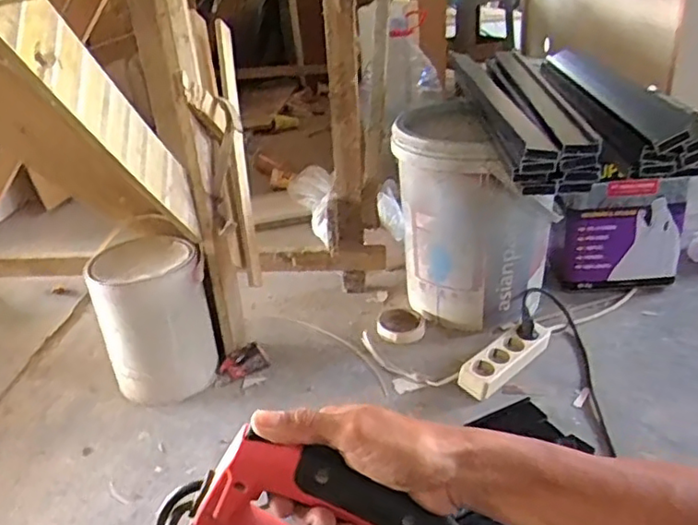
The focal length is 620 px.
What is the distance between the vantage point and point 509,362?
3.329ft

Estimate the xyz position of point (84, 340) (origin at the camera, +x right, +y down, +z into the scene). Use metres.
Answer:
(-0.505, 0.148, 1.204)

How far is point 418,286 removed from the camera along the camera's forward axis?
117.6cm

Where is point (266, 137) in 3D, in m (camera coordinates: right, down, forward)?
(-0.314, -0.477, 2.421)

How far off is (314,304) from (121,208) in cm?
40.3

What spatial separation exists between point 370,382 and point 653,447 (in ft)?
1.448

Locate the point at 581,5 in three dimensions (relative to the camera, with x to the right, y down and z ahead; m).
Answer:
(0.807, -0.892, 2.166)

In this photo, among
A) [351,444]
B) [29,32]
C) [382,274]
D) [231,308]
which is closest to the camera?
[351,444]

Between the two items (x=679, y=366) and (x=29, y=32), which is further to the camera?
(x=679, y=366)

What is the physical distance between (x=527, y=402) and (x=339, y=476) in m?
0.633

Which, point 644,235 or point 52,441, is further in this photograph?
point 644,235

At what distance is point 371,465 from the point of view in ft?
1.213

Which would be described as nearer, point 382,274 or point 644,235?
point 644,235

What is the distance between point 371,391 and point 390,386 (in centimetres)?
3.4

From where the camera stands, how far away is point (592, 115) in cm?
101.3

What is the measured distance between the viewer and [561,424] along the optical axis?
928 millimetres

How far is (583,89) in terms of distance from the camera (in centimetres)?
107.6

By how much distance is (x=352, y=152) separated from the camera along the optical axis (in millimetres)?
1215

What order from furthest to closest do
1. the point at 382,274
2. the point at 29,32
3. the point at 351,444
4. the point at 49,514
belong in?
the point at 382,274
the point at 49,514
the point at 29,32
the point at 351,444

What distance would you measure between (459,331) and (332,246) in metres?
0.299

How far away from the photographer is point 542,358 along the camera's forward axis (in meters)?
1.032

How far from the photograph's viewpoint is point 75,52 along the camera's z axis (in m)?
0.673

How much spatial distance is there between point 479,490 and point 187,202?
27.25 inches
